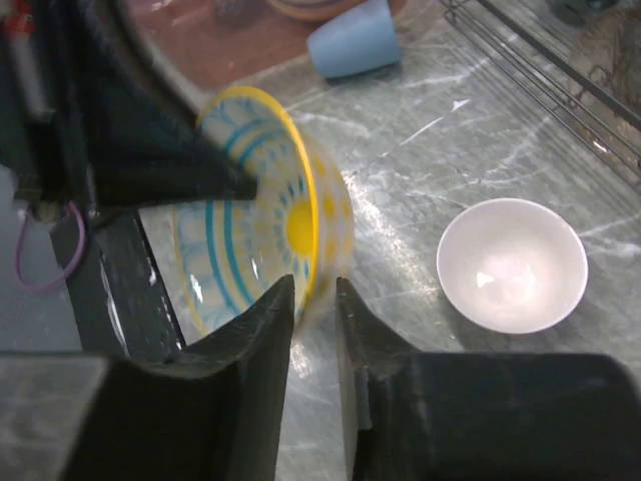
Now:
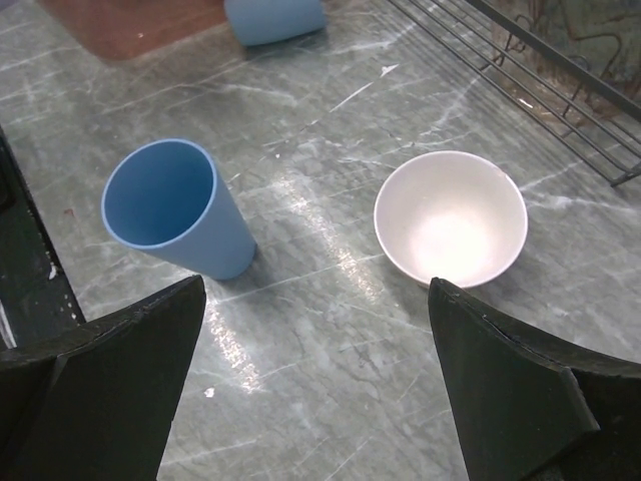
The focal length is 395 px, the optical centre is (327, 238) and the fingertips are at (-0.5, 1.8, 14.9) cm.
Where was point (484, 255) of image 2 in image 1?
[542, 300]
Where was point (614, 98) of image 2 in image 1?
out of view
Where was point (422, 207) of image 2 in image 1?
[484, 247]
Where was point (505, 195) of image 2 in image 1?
[567, 246]
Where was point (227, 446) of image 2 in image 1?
[291, 445]
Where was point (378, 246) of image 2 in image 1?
[438, 281]
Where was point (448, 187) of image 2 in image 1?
[511, 231]
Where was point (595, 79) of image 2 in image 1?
out of view
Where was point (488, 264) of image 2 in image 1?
[546, 309]
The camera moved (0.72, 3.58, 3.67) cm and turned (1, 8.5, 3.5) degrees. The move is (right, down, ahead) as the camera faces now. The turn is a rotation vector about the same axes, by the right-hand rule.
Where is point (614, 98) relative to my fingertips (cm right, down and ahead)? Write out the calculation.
Same point in image 1: out of view, so can't triangulate
Depth by eye ≈ 27.0 cm
Right of the camera ≈ 19.9 cm
Down from the camera ≈ -9.7 cm
Offset = (right, down, depth) - fingertips = (19.9, -9.7, 27.0) - (-0.5, 1.8, 14.9) = (20.4, -11.5, 12.1) cm
Would closing now pinch that exact spot? no
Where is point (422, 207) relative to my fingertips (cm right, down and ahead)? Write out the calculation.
Same point in image 1: (484, 247)
Lens distortion: small
Corrected for the turn = (484, 247) rotated by (-1, -8.5, -3.5) degrees = (420, 246)
Disparity in y = 246 - 207 = 39 px
Pixels from centre = 246 - 238 = 8 px
Depth = (focal length · move down - pixels from centre · move ahead) / disparity = (395 · 3.58 - 8 · 3.67) / 39 = (1414.1 - 29.36) / 39 = 1384.74 / 39 = 35.5 cm
Right of the camera = (x - centre x) · depth / focal length = (422 - 327) · 35.5 / 395 = 8.5 cm
Down from the camera = (y - centre y) · depth / focal length = (207 - 238) · 35.5 / 395 = -2.8 cm
Offset = (right, down, depth) - fingertips = (8.5, -2.8, 35.5) - (-0.5, 1.8, 14.9) = (9.0, -4.6, 20.6) cm
Would closing now pinch that exact spot? no
